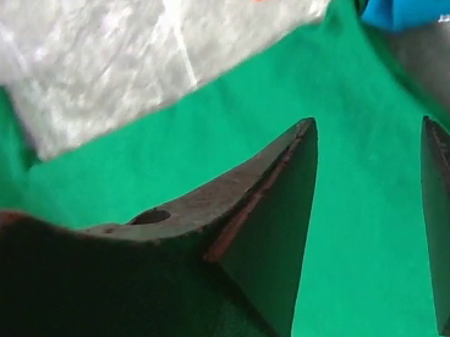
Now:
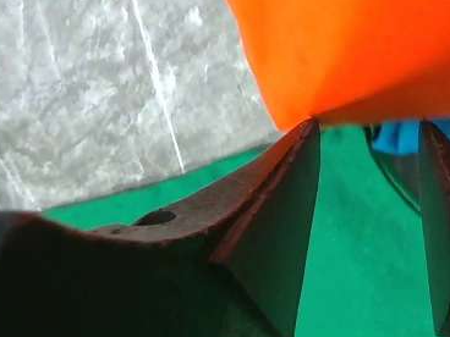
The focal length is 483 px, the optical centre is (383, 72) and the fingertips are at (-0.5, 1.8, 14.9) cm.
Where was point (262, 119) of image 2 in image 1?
[263, 20]
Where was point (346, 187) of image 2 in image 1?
[349, 86]
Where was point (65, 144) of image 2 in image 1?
[94, 74]
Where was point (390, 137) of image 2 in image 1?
[380, 1]
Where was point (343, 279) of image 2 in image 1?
[351, 192]
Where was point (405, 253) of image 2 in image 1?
[414, 158]
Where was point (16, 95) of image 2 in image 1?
[51, 28]
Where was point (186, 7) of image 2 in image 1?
out of view
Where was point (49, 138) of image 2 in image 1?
[81, 69]
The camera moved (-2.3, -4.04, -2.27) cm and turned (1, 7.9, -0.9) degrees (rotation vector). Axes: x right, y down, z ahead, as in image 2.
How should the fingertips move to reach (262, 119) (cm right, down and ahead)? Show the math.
In image 1: (263, 20)
Lens distortion: small
Corrected for the turn = (263, 20) rotated by (-1, -7.9, 0.9) degrees = (190, 24)
Shift in y = 24 - 119 = -95 px
Pixels from centre = 24 - 72 = -48 px
Depth = (focal length · move down - pixels from centre · move ahead) / shift = (483 · (-4.04) - (-48) · (-2.27)) / (-95) = (-1951.32 - 108.96) / (-95) = -2060.28 / (-95) = 21.7 cm
Right of the camera = (x - centre x) · depth / focal length = (262 - 383) · 21.7 / 483 = -5.4 cm
Down from the camera = (y - centre y) · depth / focal length = (119 - 72) · 21.7 / 483 = 2.1 cm
Offset = (right, down, depth) - fingertips = (-5.4, 2.1, 21.7) - (-0.5, 1.8, 14.9) = (-4.9, 0.3, 6.8) cm
Between the fingers? no
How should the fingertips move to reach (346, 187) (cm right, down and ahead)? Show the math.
In image 1: (349, 86)
Lens distortion: small
Corrected for the turn = (349, 86) rotated by (-1, -7.9, 0.9) degrees = (281, 94)
Shift in y = 94 - 187 = -93 px
Pixels from centre = 94 - 72 = 22 px
Depth = (focal length · move down - pixels from centre · move ahead) / shift = (483 · (-4.04) - 22 · (-2.27)) / (-93) = (-1951.32 - (-49.94)) / (-93) = -1901.38 / (-93) = 20.4 cm
Right of the camera = (x - centre x) · depth / focal length = (346 - 383) · 20.4 / 483 = -1.6 cm
Down from the camera = (y - centre y) · depth / focal length = (187 - 72) · 20.4 / 483 = 4.9 cm
Offset = (right, down, depth) - fingertips = (-1.6, 4.9, 20.4) - (-0.5, 1.8, 14.9) = (-1.1, 3.1, 5.5) cm
Between the fingers? no
